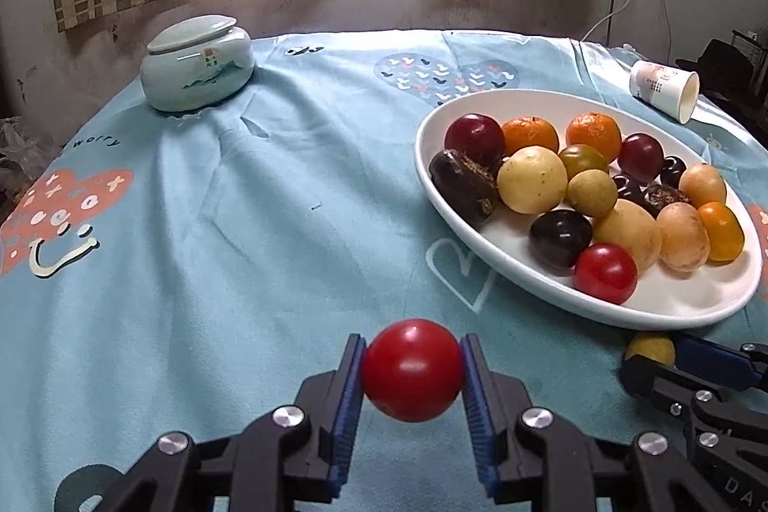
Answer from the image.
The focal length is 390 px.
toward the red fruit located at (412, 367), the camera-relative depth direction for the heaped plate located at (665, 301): closer
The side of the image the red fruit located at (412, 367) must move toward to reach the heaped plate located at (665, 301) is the right.
